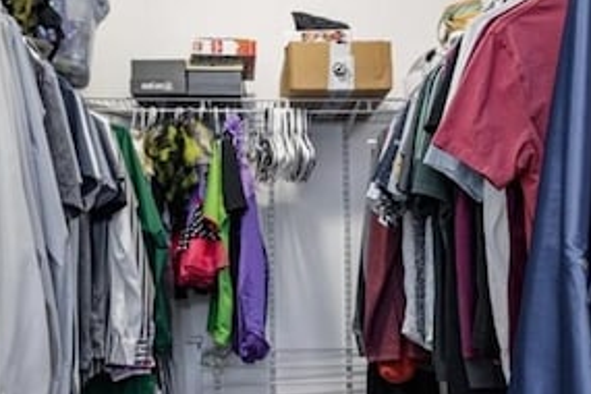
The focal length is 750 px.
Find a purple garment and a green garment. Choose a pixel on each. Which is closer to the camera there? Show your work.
Purple garment: pixel (251, 270), depth ≈ 240.9 cm
Green garment: pixel (150, 241), depth ≈ 212.2 cm
Depths: 212.2 < 240.9
Closer to the camera: green garment
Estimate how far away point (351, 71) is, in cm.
239.4
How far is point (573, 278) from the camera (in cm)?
106.6
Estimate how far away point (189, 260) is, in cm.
233.4
